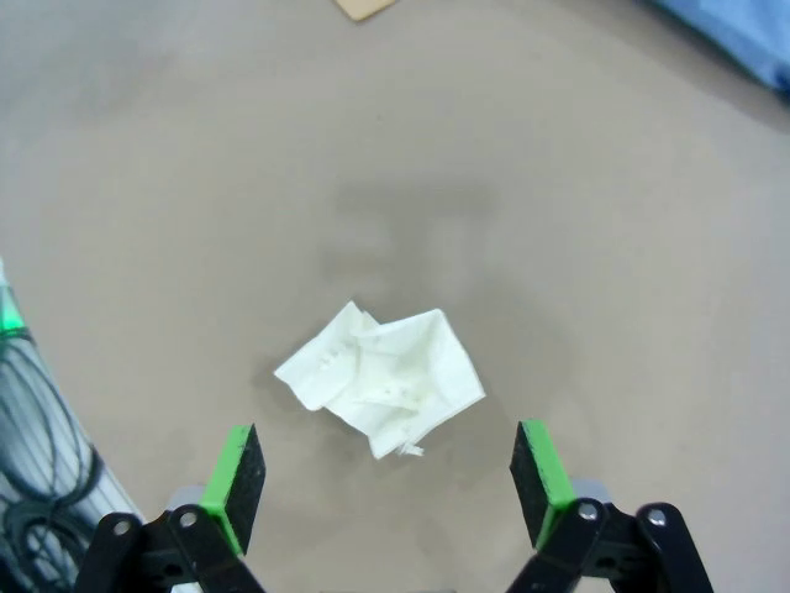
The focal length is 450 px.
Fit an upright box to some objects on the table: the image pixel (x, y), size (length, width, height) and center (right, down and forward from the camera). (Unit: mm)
crumpled white tissue: [395, 382]; [75, 73, 28]; [-3, 36, 216] mm

